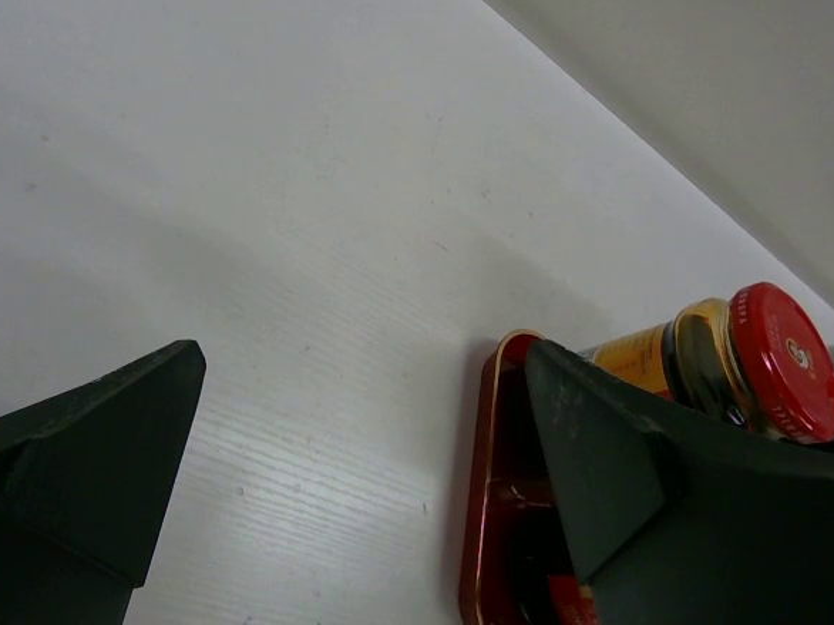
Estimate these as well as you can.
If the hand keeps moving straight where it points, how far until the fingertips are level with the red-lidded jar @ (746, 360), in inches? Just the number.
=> 1.2
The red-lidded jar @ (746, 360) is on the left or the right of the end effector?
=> right
